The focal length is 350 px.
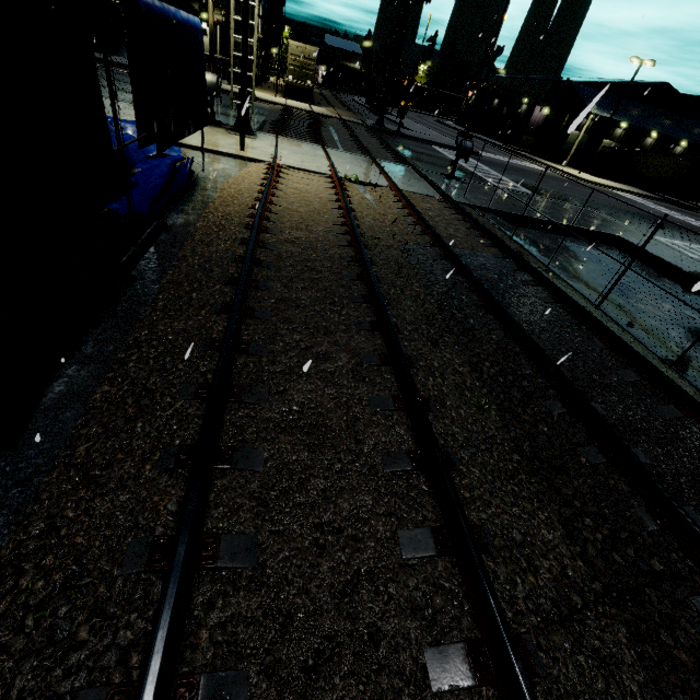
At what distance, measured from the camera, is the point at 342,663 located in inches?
84.7

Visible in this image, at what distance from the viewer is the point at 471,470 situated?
3.50 meters

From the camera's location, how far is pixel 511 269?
852cm

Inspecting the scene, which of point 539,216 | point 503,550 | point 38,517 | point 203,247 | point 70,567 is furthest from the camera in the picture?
point 539,216

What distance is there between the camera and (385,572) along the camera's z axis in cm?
261

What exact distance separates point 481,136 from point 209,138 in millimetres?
57183

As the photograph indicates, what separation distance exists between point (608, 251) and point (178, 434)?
57.2ft

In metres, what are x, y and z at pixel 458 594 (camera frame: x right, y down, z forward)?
(0.80, 1.81, 2.59)

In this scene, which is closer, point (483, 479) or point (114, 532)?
point (114, 532)

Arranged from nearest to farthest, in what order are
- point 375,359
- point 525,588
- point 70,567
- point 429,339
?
point 70,567 → point 525,588 → point 375,359 → point 429,339

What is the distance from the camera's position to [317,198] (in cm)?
980

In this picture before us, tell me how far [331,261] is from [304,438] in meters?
4.12

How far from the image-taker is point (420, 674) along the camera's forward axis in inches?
86.2

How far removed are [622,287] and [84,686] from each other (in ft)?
46.3

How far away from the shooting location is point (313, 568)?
2.52 m

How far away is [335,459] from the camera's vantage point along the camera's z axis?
10.7 ft

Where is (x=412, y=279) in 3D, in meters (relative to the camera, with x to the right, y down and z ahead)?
(1.26, -1.42, 7.04)

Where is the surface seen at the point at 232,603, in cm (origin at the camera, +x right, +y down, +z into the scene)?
(-76, 163, 226)

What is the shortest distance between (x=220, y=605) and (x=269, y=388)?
196 centimetres

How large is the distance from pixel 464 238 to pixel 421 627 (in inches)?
364

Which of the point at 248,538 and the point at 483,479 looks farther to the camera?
the point at 483,479

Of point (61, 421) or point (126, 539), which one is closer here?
point (126, 539)

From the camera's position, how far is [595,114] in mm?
37625
